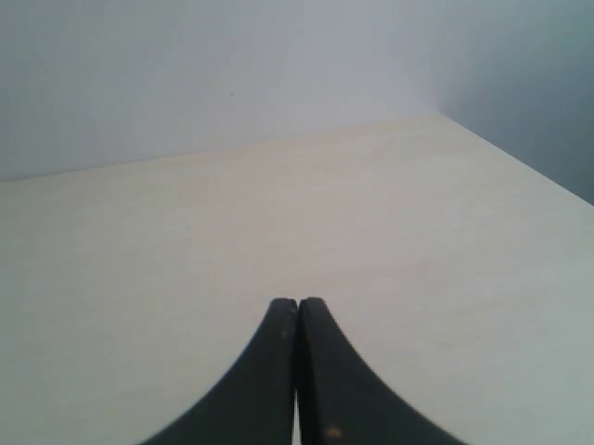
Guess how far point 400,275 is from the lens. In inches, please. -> The depth is 16.1 in.
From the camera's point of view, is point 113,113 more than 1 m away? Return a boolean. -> False
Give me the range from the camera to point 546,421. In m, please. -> 0.286 m from the camera.
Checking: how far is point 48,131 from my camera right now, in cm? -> Roughly 60.5 cm from the viewpoint.
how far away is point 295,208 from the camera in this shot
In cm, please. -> The camera is 52.1 cm from point 295,208.
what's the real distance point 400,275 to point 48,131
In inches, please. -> ~19.2 in
